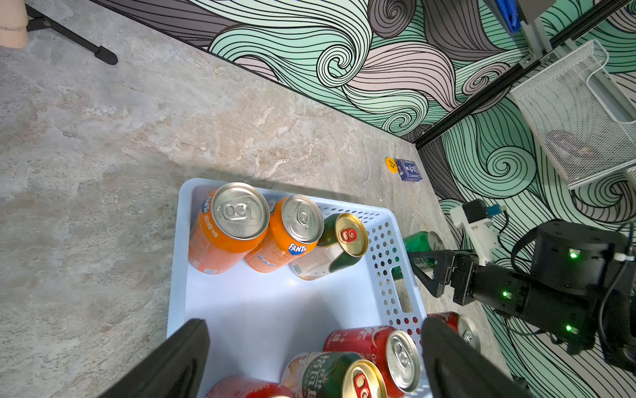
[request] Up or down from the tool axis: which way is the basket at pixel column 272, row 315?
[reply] Down.
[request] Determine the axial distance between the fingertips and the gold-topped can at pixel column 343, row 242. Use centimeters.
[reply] 15.6 centimeters.
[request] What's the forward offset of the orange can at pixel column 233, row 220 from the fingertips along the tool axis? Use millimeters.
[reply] 109 millimeters.
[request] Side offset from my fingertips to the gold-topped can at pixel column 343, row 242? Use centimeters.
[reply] 3.5 centimeters right.
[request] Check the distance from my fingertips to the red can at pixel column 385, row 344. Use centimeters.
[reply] 18.7 centimeters.
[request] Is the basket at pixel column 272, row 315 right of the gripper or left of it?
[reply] Left.
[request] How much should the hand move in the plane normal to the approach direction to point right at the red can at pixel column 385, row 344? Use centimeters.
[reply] 7.7 centimeters right and 14.7 centimeters down.
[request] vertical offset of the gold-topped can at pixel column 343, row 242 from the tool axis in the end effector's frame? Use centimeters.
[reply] 7.2 centimeters down.
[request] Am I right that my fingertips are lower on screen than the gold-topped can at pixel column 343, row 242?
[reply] Yes.
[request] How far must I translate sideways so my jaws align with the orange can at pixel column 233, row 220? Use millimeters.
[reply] 72 millimeters left.
